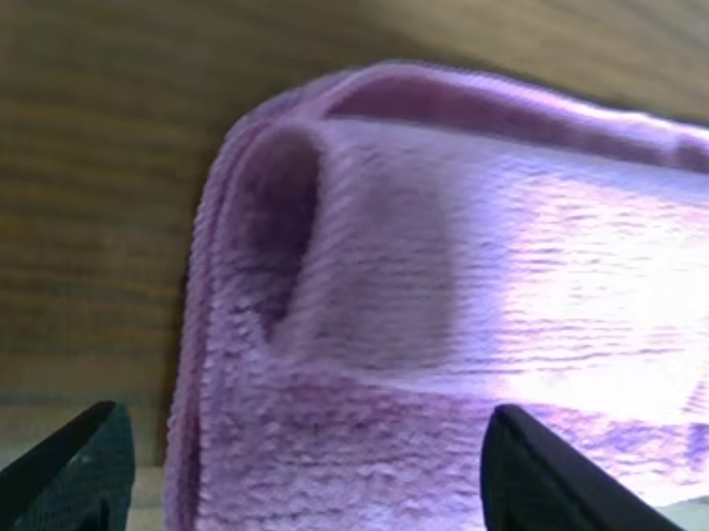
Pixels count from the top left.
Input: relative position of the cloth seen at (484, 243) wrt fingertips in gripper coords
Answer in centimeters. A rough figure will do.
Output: right by 4, up by 1, forward by 5
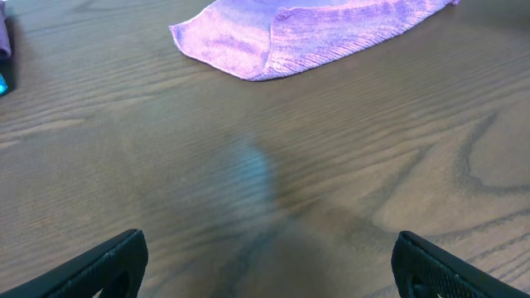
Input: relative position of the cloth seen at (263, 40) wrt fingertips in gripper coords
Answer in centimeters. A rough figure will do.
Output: left by 0, up by 5, forward by 28
